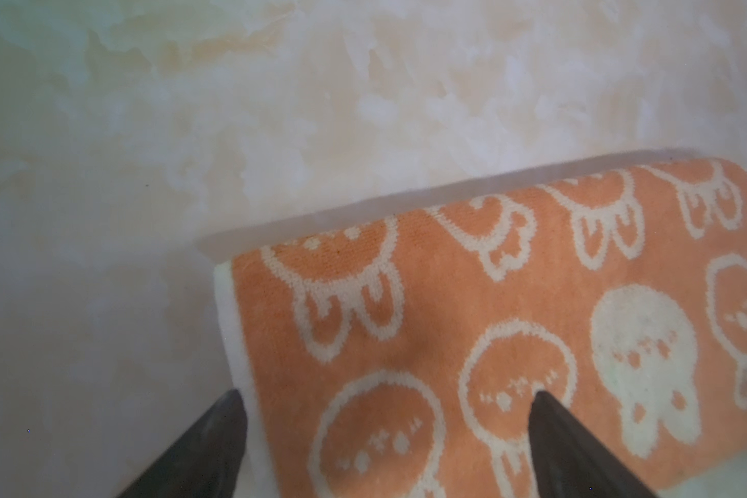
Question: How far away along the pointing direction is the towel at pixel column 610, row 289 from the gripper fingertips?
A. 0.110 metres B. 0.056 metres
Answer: B

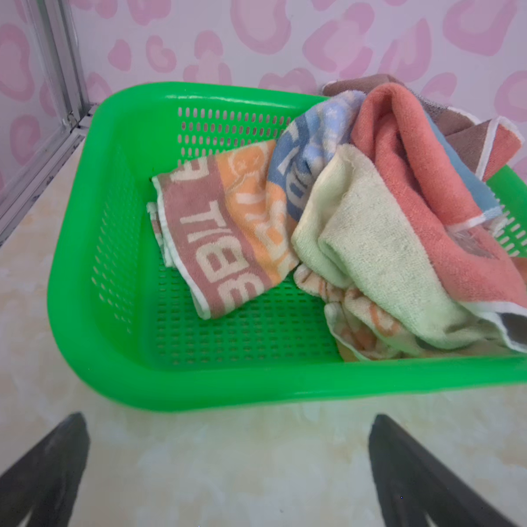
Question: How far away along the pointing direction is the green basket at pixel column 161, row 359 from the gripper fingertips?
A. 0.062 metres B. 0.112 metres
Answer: B

